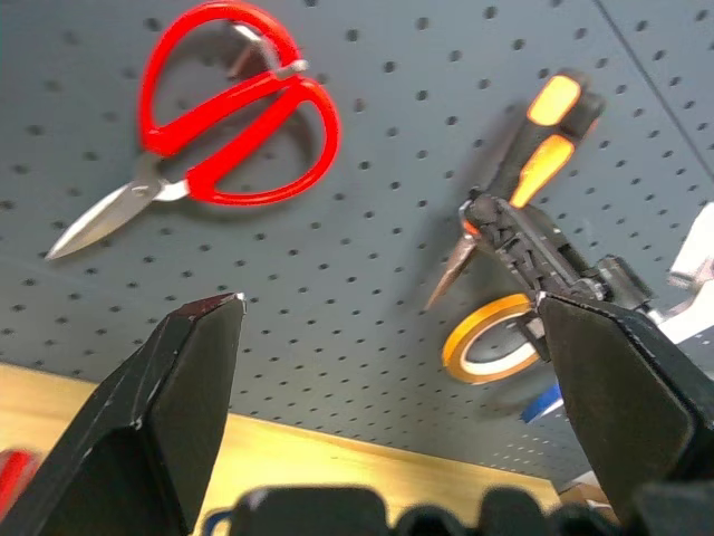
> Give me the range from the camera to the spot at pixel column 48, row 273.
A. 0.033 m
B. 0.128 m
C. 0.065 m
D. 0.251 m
D. 0.251 m
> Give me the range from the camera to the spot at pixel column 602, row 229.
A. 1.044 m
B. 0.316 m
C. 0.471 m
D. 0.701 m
B. 0.316 m
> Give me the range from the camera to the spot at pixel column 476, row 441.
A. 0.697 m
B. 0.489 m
B. 0.489 m
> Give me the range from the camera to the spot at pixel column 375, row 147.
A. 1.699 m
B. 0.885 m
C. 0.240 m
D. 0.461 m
C. 0.240 m
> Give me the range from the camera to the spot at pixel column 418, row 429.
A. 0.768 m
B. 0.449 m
B. 0.449 m
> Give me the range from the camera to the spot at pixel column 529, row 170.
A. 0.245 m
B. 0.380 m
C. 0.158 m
A. 0.245 m
